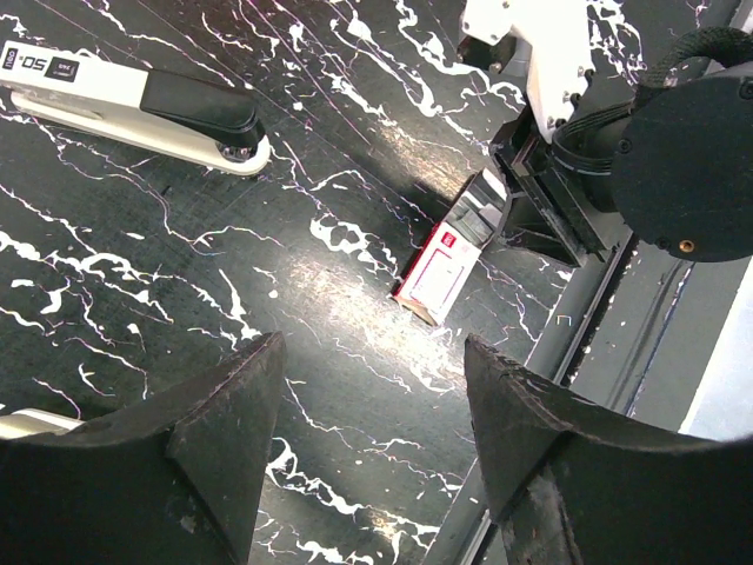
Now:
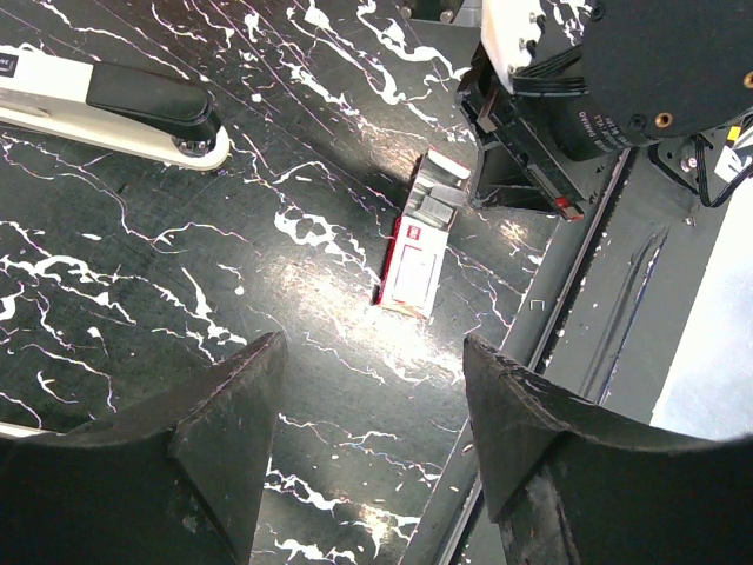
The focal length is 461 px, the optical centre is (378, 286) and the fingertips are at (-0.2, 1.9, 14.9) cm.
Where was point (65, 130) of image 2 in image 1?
[115, 132]
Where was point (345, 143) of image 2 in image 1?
[381, 153]
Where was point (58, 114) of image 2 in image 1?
[110, 117]
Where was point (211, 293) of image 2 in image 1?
[246, 295]
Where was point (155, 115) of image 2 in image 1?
[204, 122]
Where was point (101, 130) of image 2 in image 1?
[150, 133]
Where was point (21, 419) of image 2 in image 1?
[63, 409]
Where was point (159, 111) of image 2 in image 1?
[208, 118]
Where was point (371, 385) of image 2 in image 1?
[397, 393]
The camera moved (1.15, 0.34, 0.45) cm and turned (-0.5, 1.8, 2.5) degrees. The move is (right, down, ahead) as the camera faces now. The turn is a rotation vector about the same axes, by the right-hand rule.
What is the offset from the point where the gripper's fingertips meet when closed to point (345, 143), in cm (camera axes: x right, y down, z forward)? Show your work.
Same point in image 1: (381, 153)
Lens distortion: small
Without the rotation = (381, 153) rotated by (0.5, -1.8, -2.5) degrees = (361, 149)
Shift in x = 361 − 345 = 16 px
Pixels from centre = 361 − 378 = -17 px
Depth = (focal length × move right − pixels from centre × move ahead) / shift = (461 × 1.15 − (-17) × 0.45) / 16 = (530.15 − (-7.65)) / 16 = 537.8 / 16 = 33.6 cm
Right of the camera = (x − centre x) × depth / focal length = (345 − 378) × 33.6 / 461 = -2.4 cm
Down from the camera = (y − centre y) × depth / focal length = (143 − 286) × 33.6 / 461 = -10.4 cm
From the fingertips = (right, down, depth) − fingertips = (-2.4, -10.4, 33.6) − (-0.2, 1.9, 14.9) = (-2.2, -12.3, 18.7) cm
Between the fingers? no
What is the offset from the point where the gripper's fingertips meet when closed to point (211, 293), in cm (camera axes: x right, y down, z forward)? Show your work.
Same point in image 1: (246, 295)
Lens distortion: small
Without the rotation = (246, 295) rotated by (0.5, -1.8, -2.5) degrees = (231, 297)
Shift in x = 231 − 211 = 20 px
Pixels from centre = 231 − 378 = -147 px
Depth = (focal length × move right − pixels from centre × move ahead) / shift = (461 × 1.15 − (-147) × 0.45) / 20 = (530.15 − (-66.15)) / 20 = 596.3 / 20 = 29.8 cm
Right of the camera = (x − centre x) × depth / focal length = (211 − 378) × 29.8 / 461 = -10.8 cm
Down from the camera = (y − centre y) × depth / focal length = (293 − 286) × 29.8 / 461 = 0.5 cm
From the fingertips = (right, down, depth) − fingertips = (-10.8, 0.5, 29.8) − (-0.2, 1.9, 14.9) = (-10.6, -1.4, 14.9) cm
Between the fingers? no
